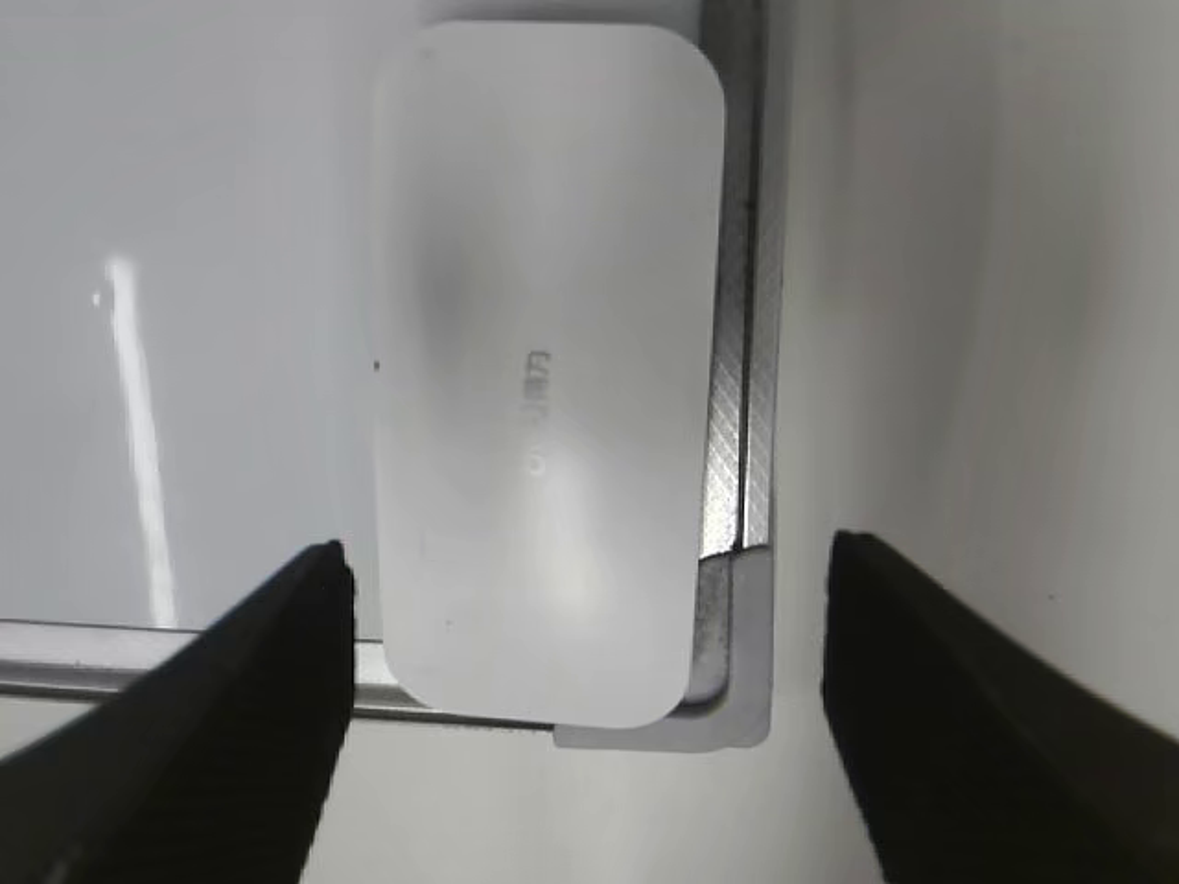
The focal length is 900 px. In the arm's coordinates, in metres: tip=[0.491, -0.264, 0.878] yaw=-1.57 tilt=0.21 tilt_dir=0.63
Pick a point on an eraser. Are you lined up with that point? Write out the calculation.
Eraser: pixel (544, 360)
Going straight down, the gripper lands at: (613, 477)
Error right in the image ≈ -0.013 m
Error up in the image ≈ 0.022 m
Image right, in the arm's axes = (cos(yaw), sin(yaw)) = (cos(-1.57), sin(-1.57)) = (0.001, -1.000)
Image up, in the arm's axes = (-sin(yaw), cos(yaw)) = (1.000, 0.001)
Move = error right × image right + error up × image up = -0.013 × (0.001, -1.000) + 0.022 × (1.000, 0.001) = (0.022, 0.013) m
New position = tip + move = (0.491, -0.264) + (0.022, 0.013) = (0.513, -0.251) m
Length of the move = √(0.022² + 0.013²) = 0.026 m
Lined up (within 0.02 m)? 0.026 ≥ 0.02, so no
